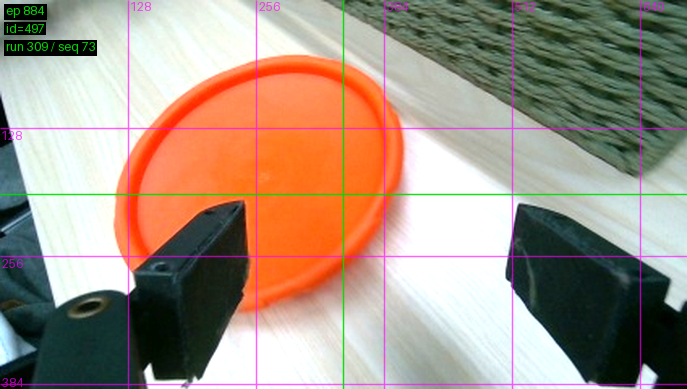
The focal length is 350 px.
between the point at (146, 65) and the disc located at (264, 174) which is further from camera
the point at (146, 65)
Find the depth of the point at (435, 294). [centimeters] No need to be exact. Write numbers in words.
fifteen centimetres
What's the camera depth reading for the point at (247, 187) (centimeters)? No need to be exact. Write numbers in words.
nineteen centimetres
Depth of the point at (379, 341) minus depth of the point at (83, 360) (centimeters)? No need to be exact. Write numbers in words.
nine centimetres
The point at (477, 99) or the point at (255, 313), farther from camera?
the point at (477, 99)
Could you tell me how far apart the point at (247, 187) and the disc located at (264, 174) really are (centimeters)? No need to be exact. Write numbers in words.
one centimetre
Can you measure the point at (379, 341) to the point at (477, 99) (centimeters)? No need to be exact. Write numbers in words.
fourteen centimetres
